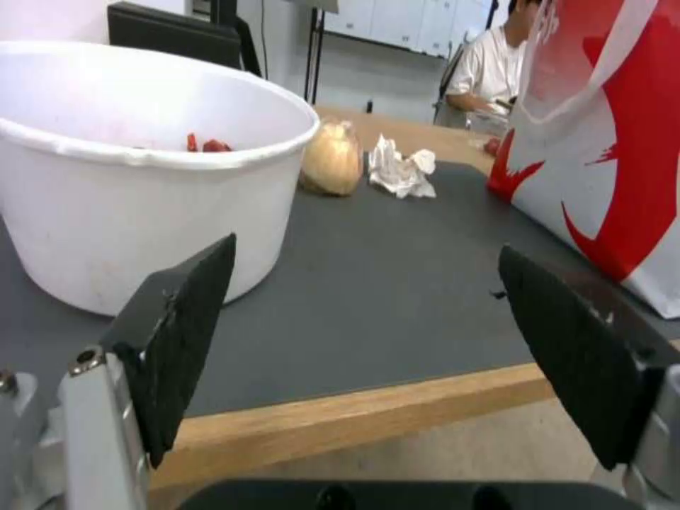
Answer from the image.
Which is farther away in this picture, the spot at x=481, y=404 or the spot at x=89, y=281? -> The spot at x=481, y=404 is further away.
Report the point-to-point distance between the spot at x=193, y=462 and the spot at x=265, y=340. Measure in cm. -> Around 6.9 cm, point to point.
Between the spot at x=71, y=26 and the spot at x=193, y=462, which is further from where the shot was taken? -> The spot at x=71, y=26 is further away.
How much distance separates the camera from the spot at x=40, y=362? Measure in cm. -> Looks like 17.9 cm.
Estimate depth: the spot at x=361, y=364. Measure in cm. -> 22.8 cm.
